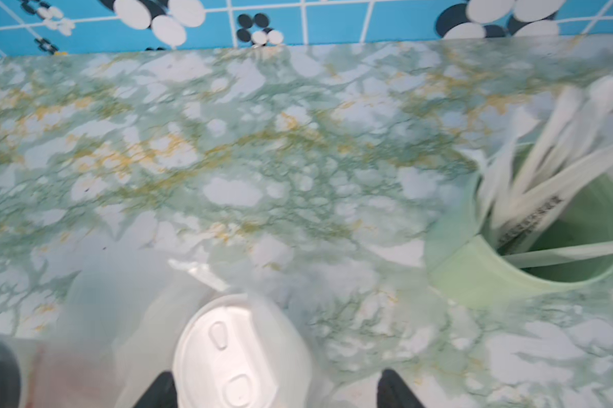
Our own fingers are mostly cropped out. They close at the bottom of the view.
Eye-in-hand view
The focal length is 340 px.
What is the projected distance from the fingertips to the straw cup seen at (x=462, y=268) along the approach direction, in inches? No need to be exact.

7 inches

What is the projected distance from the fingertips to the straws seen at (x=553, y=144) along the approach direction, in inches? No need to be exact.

7 inches

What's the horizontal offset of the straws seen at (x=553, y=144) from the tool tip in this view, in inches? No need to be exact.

right: 8 inches

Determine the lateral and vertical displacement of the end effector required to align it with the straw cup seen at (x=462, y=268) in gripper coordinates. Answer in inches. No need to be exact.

right: 7 inches, down: 4 inches

